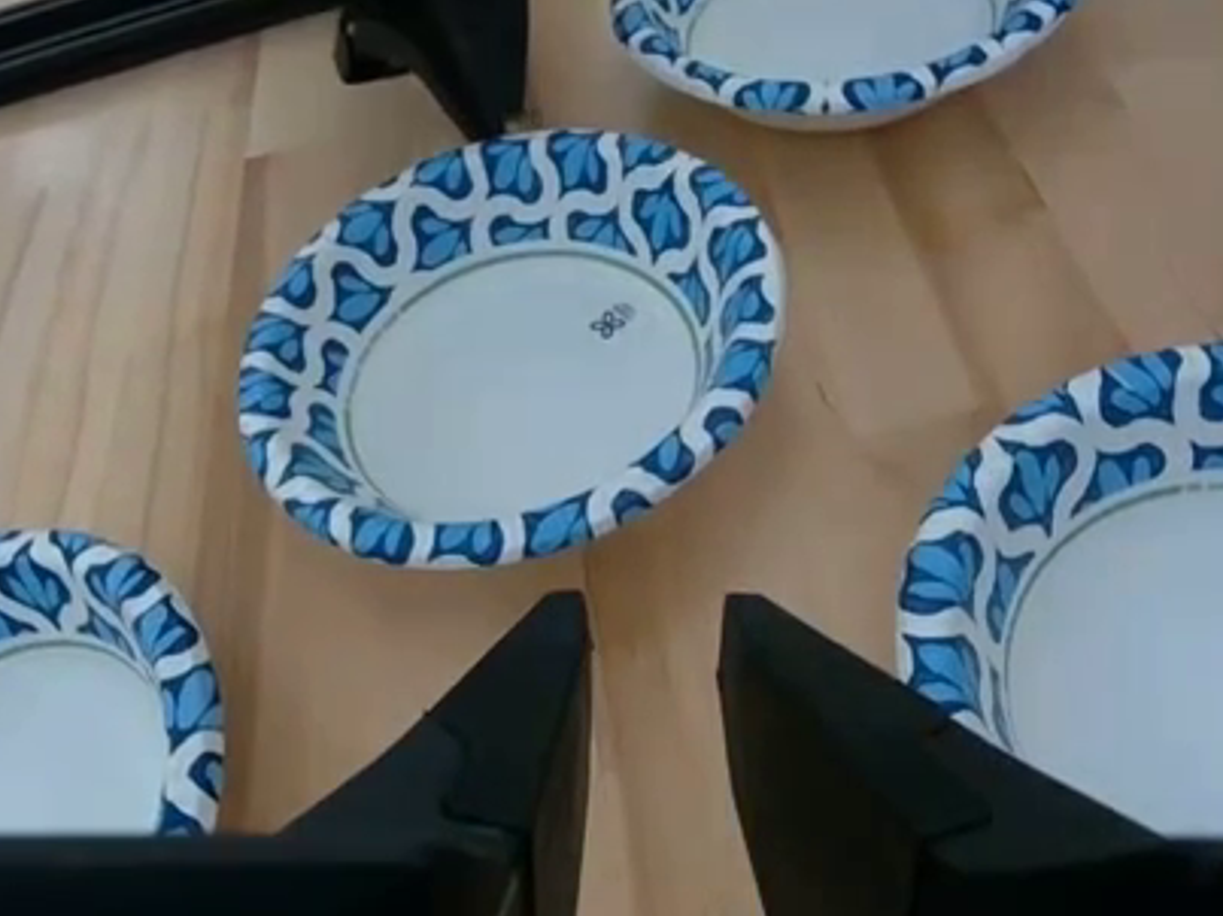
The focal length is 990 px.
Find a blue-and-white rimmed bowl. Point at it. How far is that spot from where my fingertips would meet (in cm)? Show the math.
Where the fingertips would meet: at (678, 642), depth ≈ 11.0 cm
Blue-and-white rimmed bowl: at (811, 19), depth ≈ 42.6 cm
Ahead = object depth − fingertip depth = 42.6 − 11.0 = 31.6 cm
Right of the fingertips ≈ 8.8 cm
Down from the fingertips ≈ -21.6 cm
Straight-line distance = √(ahead² + right² + down²) = √(31.6² + 8.8² + (-21.6)²) = 39.3 cm
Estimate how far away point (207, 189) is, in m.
0.480
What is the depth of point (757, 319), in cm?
28.8
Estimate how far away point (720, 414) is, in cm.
26.6
